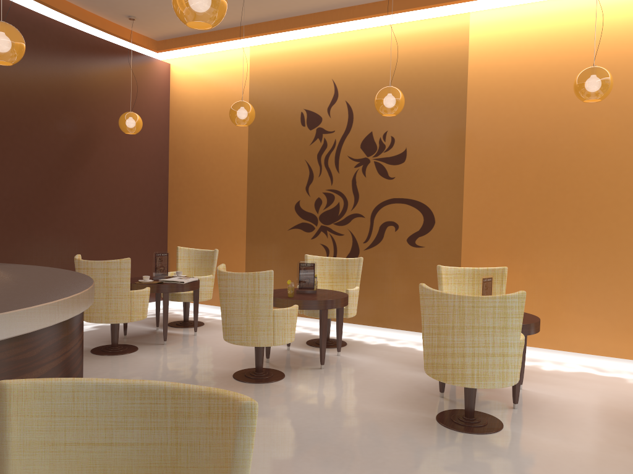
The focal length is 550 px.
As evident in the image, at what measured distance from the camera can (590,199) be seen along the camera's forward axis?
18.8 feet

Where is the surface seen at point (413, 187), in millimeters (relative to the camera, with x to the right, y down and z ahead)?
(1178, -606, 6675)

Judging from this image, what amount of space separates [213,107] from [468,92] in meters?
3.75

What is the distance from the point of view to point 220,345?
615 centimetres

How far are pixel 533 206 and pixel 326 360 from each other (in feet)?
9.21

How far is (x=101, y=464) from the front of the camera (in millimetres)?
1571

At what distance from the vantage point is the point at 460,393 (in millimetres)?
4682

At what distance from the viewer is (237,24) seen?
7.29m

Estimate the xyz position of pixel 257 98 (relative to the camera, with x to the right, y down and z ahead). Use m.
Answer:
(-0.83, -1.96, 7.75)

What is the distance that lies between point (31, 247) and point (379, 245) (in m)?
4.20

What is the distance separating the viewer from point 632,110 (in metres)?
5.54

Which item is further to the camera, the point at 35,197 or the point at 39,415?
the point at 35,197

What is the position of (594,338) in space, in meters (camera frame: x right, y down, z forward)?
(2.92, 1.07, 5.75)

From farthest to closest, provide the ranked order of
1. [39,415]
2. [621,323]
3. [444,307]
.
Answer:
[621,323]
[444,307]
[39,415]

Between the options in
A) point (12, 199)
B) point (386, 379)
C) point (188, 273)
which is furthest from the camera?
point (188, 273)

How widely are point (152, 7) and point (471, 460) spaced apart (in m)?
6.14

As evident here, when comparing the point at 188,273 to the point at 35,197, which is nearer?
the point at 35,197

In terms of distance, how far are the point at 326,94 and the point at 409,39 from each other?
1.26 m

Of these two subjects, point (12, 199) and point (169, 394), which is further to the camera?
point (12, 199)

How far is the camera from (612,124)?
18.5 ft

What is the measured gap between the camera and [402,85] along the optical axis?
672 centimetres

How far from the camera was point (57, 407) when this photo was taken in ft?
5.06

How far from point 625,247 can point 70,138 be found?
6576 millimetres
